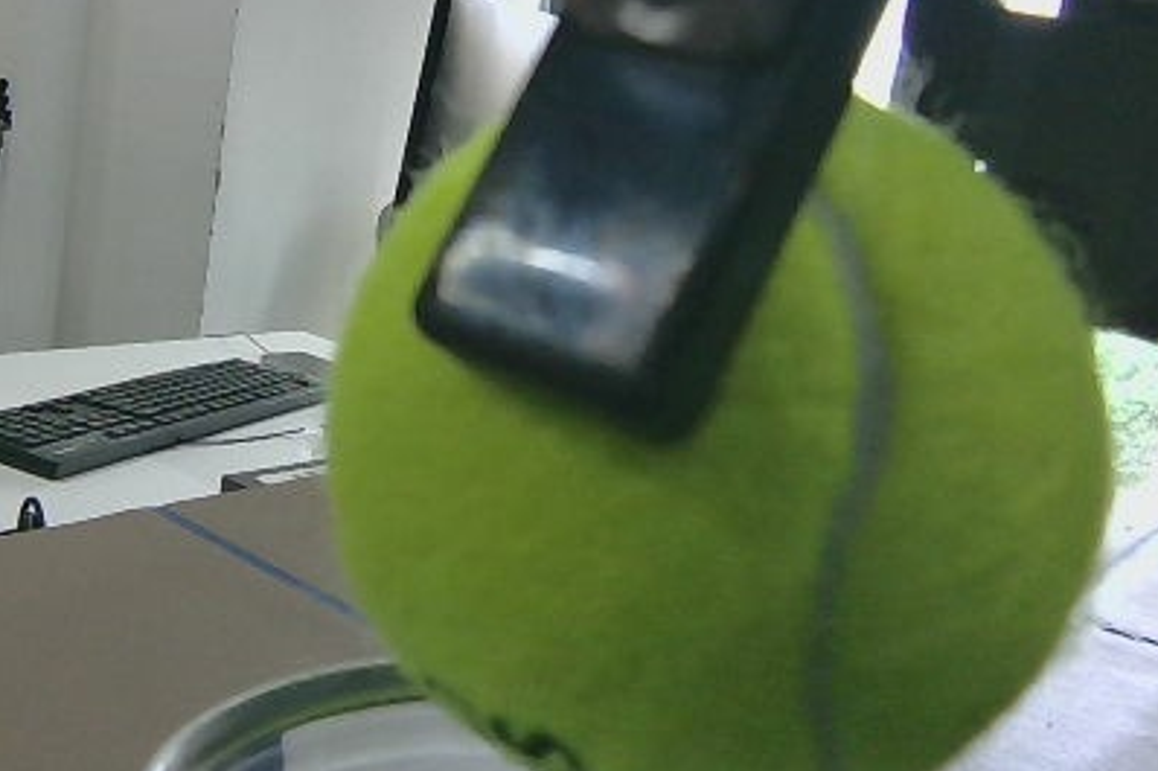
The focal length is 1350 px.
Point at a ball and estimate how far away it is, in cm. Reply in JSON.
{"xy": [740, 626], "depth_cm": 9.8}
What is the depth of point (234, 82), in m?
2.44
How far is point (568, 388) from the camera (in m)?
0.10
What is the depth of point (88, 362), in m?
1.53
